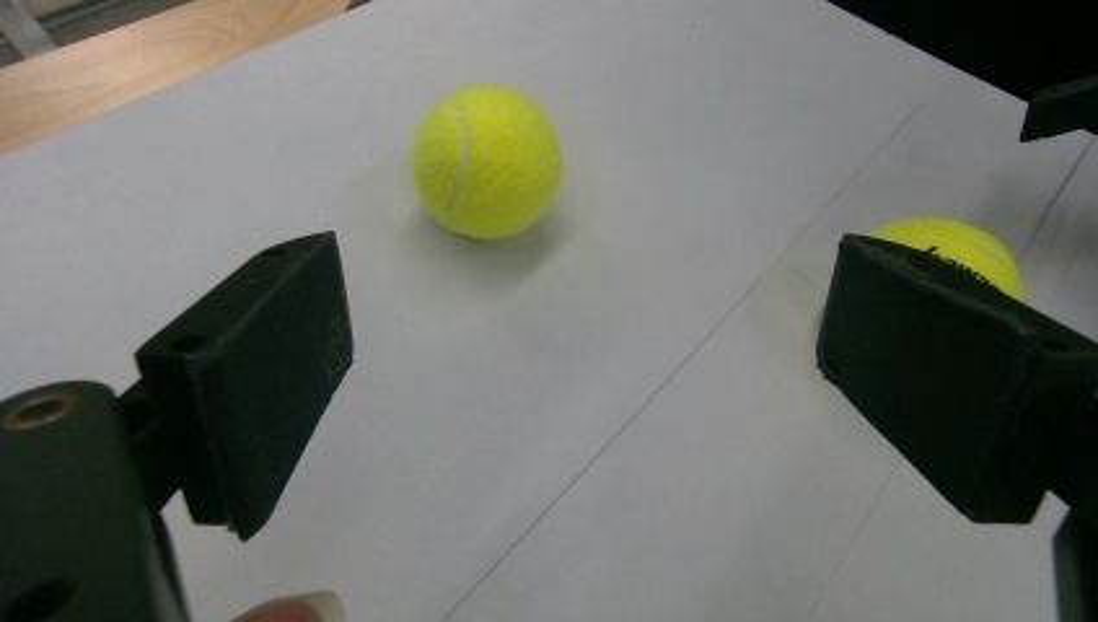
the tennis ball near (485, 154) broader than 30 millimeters yes
